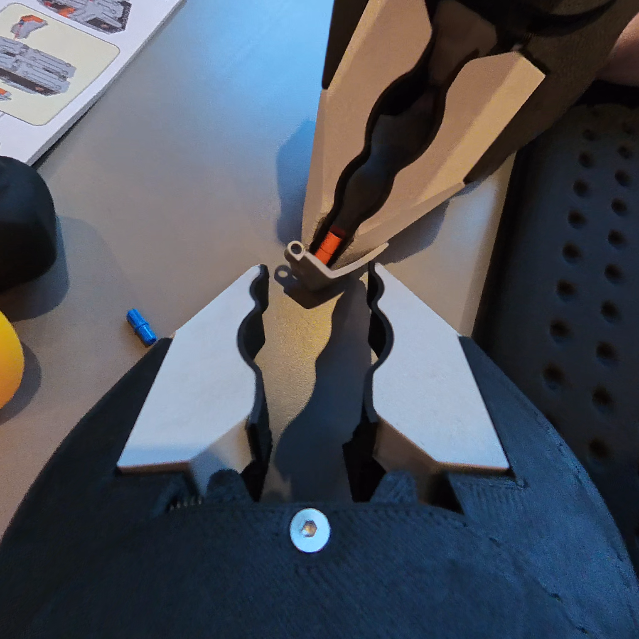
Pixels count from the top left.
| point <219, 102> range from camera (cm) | 17.2 |
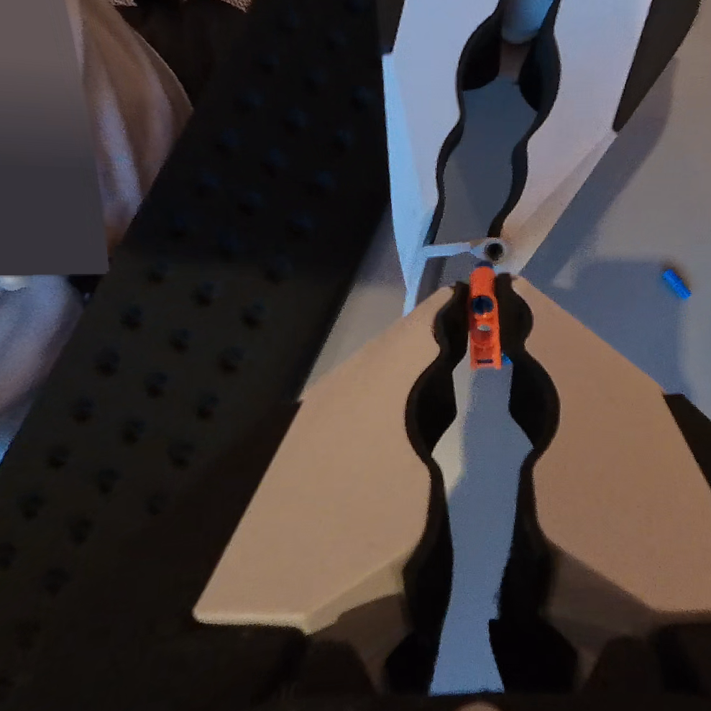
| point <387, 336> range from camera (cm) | 11.3 |
